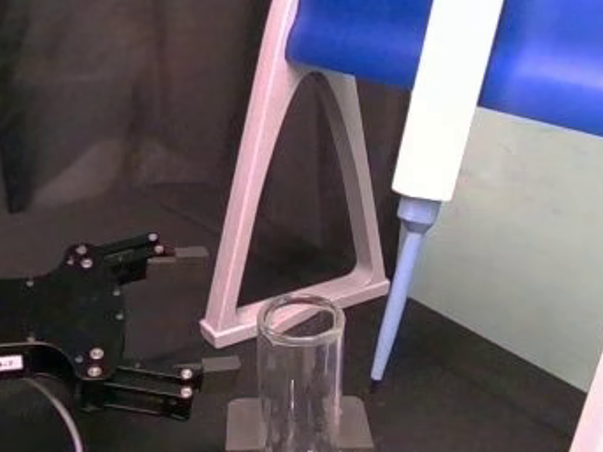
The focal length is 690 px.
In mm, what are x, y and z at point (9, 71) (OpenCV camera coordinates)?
(-301, -160, 686)

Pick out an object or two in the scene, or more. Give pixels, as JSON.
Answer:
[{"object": "test tube", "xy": [297, 382]}]

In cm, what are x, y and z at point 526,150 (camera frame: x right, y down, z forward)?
(25.4, -8.7, 80.8)

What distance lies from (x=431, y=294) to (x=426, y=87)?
2.329 ft

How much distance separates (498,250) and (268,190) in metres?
0.30

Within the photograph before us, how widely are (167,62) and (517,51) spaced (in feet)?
1.76

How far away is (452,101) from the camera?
32.0 cm

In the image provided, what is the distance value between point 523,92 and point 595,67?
3.4cm

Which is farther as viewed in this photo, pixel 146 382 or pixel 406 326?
pixel 406 326

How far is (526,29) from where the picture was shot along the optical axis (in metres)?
0.32

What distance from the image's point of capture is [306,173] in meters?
0.92

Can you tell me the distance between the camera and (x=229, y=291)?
50.7 cm

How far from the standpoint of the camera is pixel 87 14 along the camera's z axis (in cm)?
71.2

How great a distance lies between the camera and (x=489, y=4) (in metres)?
0.31

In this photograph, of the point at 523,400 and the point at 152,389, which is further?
the point at 523,400

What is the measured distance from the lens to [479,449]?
430 mm

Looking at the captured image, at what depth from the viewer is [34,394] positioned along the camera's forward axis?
448 millimetres

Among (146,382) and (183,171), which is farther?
(183,171)
